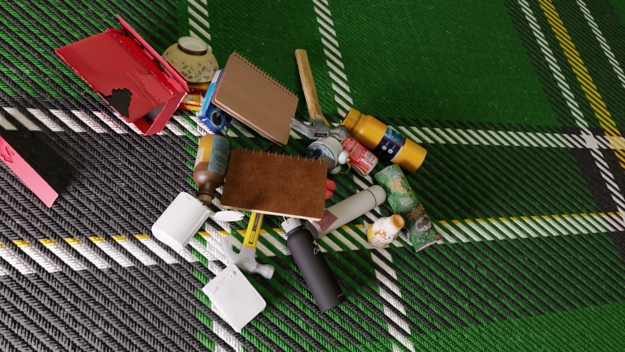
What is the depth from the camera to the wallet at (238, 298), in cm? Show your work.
Edge pixels: (216, 275), (251, 319)
True span across the line of sight: about 11.4 cm
Span in the image = sqrt((251 - 216)^2 + (319 - 275)^2) = 56 px
Focal length: about 450 px
Depth = focal length * true span / span in the image = 450 * 11.4 / 56 = 91.6 cm
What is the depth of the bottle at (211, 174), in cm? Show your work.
Edge pixels: (216, 134), (203, 203)
True span across the line of sight: about 15.5 cm
Span in the image = sqrt((216 - 203)^2 + (203 - 134)^2) = 70 px
Depth = focal length * true span / span in the image = 450 * 15.5 / 70 = 99.6 cm
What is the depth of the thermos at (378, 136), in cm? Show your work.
Edge pixels: (345, 116), (422, 163)
True span across the line of sight: about 24.1 cm
Span in the image = sqrt((422 - 345)^2 + (163 - 116)^2) = 90 px
Depth = focal length * true span / span in the image = 450 * 24.1 / 90 = 120.5 cm
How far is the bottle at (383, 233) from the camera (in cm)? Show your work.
Edge pixels: (371, 243), (400, 215)
True span across the line of sight: about 9.6 cm
Span in the image = sqrt((400 - 371)^2 + (243 - 215)^2) = 40 px
Depth = focal length * true span / span in the image = 450 * 9.6 / 40 = 108.0 cm
